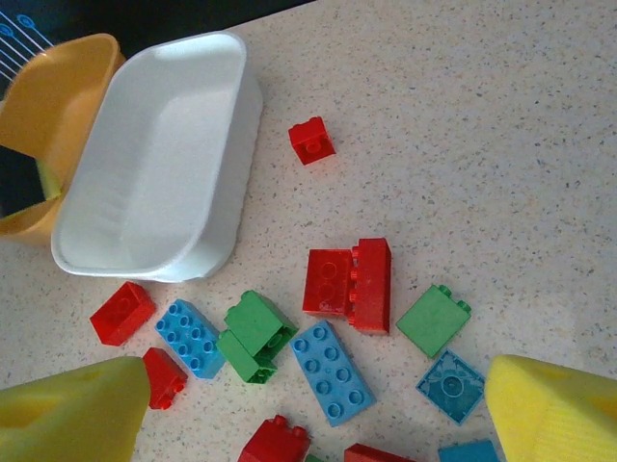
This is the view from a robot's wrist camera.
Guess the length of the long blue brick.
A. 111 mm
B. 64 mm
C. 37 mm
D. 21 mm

B

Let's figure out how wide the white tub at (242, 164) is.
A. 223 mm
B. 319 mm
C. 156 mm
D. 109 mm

C

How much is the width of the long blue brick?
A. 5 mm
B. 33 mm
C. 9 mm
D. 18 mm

B

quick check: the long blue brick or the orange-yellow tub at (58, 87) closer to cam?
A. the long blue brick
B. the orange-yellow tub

A

